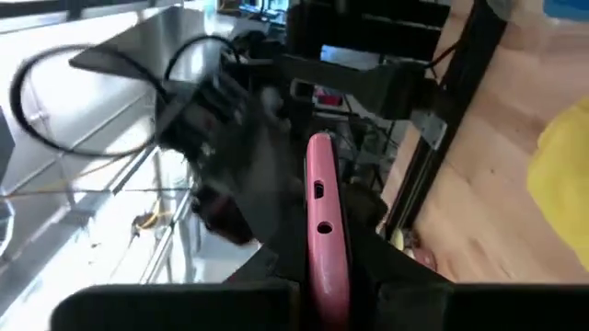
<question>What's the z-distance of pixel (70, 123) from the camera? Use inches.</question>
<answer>130.0 inches</answer>
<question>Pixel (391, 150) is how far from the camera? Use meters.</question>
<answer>2.696 meters</answer>
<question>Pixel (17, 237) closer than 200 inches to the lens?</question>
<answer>yes</answer>
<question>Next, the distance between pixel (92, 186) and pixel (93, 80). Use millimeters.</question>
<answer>1261 millimeters</answer>
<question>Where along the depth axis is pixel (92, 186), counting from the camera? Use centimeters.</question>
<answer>356.4 centimeters</answer>
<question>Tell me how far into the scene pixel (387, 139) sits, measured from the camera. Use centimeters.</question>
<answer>279.8 centimeters</answer>
